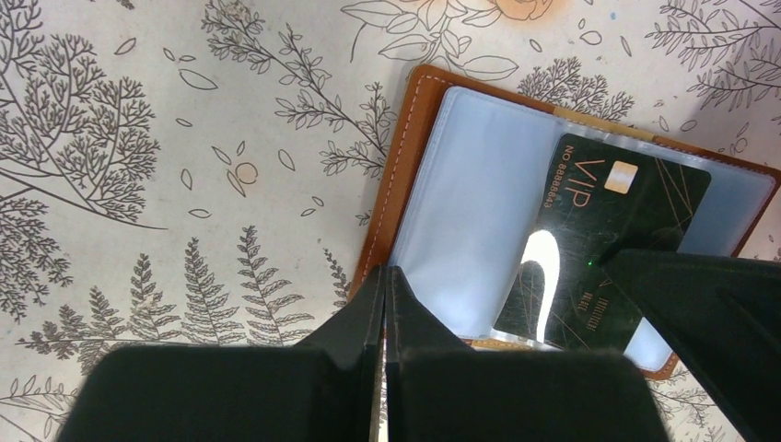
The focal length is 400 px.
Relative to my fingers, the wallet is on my right.
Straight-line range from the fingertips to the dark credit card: 3.7 inches.
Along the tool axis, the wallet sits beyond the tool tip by 0.9 inches.
